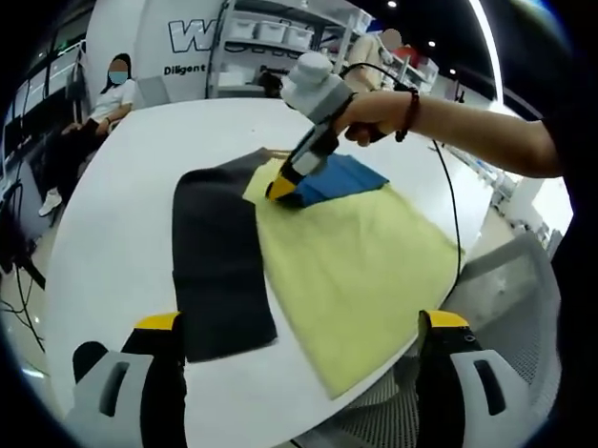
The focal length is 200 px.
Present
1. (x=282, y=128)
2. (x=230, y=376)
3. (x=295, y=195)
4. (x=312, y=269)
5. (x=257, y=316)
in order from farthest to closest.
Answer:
(x=282, y=128) → (x=295, y=195) → (x=312, y=269) → (x=257, y=316) → (x=230, y=376)

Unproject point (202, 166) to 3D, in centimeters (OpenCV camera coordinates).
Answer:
(-18.2, -10.9, 34.2)

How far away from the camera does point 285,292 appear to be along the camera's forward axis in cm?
19.8

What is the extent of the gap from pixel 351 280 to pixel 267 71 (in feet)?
9.697

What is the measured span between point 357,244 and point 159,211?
28.6cm

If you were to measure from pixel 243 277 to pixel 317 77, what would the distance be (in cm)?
22.6

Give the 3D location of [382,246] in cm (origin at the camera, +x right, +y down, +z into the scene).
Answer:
(12.4, 3.3, 28.0)

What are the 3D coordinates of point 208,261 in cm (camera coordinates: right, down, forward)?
(-9.8, 4.0, 20.1)

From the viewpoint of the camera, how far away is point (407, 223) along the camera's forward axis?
34.1 cm

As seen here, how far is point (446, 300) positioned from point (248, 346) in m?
0.283

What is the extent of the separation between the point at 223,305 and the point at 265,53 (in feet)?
9.800

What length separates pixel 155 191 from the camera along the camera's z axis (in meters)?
0.268

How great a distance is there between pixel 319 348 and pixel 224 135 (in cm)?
50.7

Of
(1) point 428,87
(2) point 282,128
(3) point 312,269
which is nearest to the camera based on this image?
(3) point 312,269

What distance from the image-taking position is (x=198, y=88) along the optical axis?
1.849 m

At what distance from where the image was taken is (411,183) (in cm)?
50.0

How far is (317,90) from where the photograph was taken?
0.187 metres

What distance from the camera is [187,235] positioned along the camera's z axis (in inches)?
8.59

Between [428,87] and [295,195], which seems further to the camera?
[428,87]

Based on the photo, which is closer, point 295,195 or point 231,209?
point 231,209

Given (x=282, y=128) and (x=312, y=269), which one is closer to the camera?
(x=312, y=269)

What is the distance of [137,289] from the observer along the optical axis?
6.13 inches

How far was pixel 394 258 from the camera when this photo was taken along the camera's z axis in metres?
0.267
